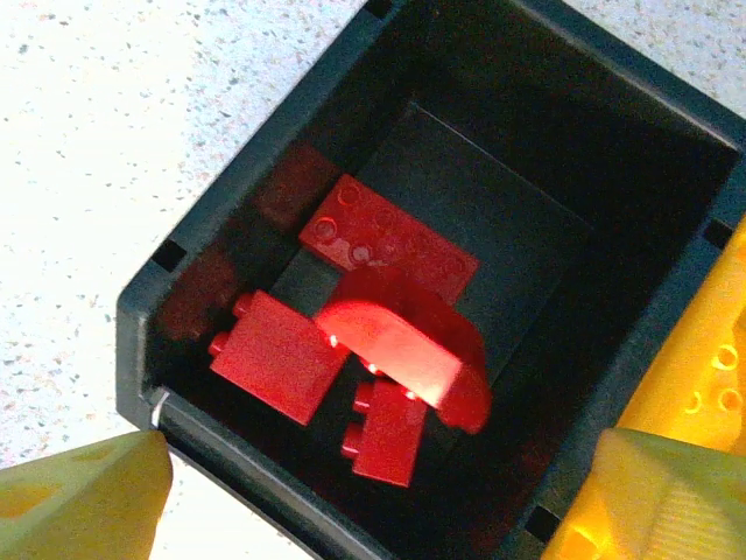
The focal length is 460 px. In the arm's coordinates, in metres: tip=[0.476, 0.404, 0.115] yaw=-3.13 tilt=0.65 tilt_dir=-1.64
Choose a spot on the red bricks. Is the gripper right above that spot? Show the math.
Red bricks: at (385, 338)
Spot straight below the gripper: (370, 422)
Error right in the image ~ 0.004 m
Error up in the image ~ 0.027 m
Image right, in the arm's axes = (cos(yaw), sin(yaw)) = (cos(-3.13), sin(-3.13)) = (-1.000, -0.012)
Image up, in the arm's axes = (-sin(yaw), cos(yaw)) = (0.012, -1.000)
Move = error right * image right + error up * image up = 0.004 * (-1.000, -0.012) + 0.027 * (0.012, -1.000) = (-0.004, -0.027) m
Goal = tip + move = (0.476, 0.404) + (-0.004, -0.027) = (0.472, 0.377) m
Distance to move = sqrt((-0.004)**2 + (-0.027)**2) = 0.027 m
Lined up (within 0.02 m)? 0.027 >= 0.02, so no
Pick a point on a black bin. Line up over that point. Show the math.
Black bin: at (239, 169)
Spot straight below the gripper: (370, 422)
Error right in the image ~ -0.037 m
Error up in the image ~ 0.071 m
Image right, in the arm's axes = (cos(yaw), sin(yaw)) = (cos(-3.13), sin(-3.13)) = (-1.000, -0.012)
Image up, in the arm's axes = (-sin(yaw), cos(yaw)) = (0.012, -1.000)
Move = error right * image right + error up * image up = -0.037 * (-1.000, -0.012) + 0.071 * (0.012, -1.000) = (0.038, -0.071) m
Goal = tip + move = (0.476, 0.404) + (0.038, -0.071) = (0.514, 0.333) m
Distance to move = sqrt(0.038**2 + (-0.071)**2) = 0.081 m
Lined up already (within 0.02 m)? 0.081 >= 0.02, so no
